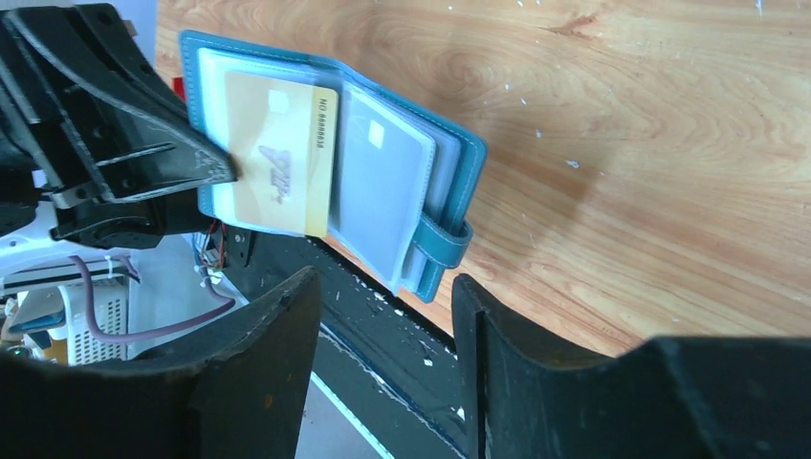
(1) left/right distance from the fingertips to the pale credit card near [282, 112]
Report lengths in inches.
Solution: 2.0 inches to the left
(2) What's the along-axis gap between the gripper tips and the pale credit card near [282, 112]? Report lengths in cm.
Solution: 8.6 centimetres
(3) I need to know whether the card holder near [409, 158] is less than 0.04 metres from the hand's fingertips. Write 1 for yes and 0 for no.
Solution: 0
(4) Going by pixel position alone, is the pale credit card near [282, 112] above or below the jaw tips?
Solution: above
